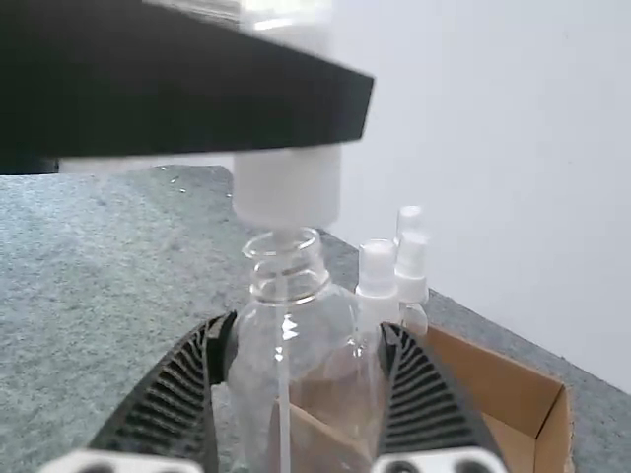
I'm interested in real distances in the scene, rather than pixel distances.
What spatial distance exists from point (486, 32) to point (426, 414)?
0.454 m

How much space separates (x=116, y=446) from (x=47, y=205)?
1.597ft

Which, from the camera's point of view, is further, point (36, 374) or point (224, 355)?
point (36, 374)

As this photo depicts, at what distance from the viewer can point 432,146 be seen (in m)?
0.496

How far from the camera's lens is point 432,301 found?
49.1 cm

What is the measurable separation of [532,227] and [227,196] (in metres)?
0.392

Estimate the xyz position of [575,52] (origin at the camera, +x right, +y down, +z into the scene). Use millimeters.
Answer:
(225, -167, 401)

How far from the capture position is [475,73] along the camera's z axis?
0.457m

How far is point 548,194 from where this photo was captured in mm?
431

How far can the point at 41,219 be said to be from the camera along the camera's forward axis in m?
0.454

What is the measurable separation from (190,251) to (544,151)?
367mm

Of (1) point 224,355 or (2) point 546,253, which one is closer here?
(1) point 224,355

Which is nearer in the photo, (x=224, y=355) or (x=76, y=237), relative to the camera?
(x=224, y=355)

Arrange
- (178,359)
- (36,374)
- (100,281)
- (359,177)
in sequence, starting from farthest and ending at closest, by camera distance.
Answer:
(359,177)
(100,281)
(36,374)
(178,359)

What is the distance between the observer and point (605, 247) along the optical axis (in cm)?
40.7

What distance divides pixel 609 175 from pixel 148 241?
17.65 inches

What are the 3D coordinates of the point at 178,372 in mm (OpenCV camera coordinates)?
(-33, 30, 100)

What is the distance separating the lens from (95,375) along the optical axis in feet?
0.968

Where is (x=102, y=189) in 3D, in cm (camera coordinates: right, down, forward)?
(-27.7, -6.0, 55.5)

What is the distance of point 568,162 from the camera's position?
0.415 meters

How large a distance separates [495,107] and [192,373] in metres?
0.434

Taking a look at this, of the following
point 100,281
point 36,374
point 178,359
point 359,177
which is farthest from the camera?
point 359,177

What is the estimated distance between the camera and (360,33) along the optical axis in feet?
1.755
